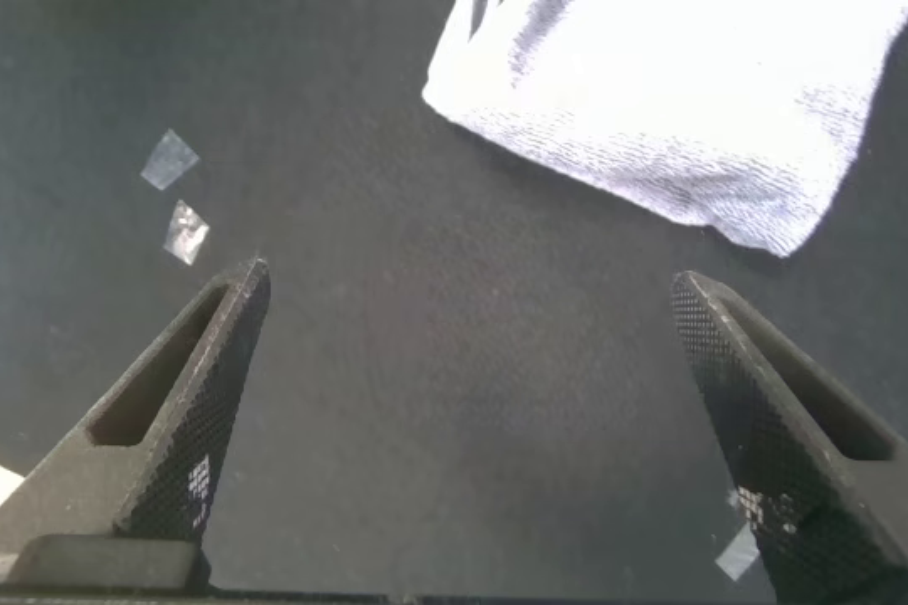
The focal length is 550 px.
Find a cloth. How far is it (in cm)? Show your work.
Location: (683, 101)
Edges: (468, 128), (863, 128)
Span in the image = 863 - 468 = 395 px
True span: about 13.8 cm
Distance = focal length * true span / span in the image = 550 * 13.8 / 395 = 19.2 cm
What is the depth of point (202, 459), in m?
0.092
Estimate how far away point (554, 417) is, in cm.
26.2
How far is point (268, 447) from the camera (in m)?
0.288
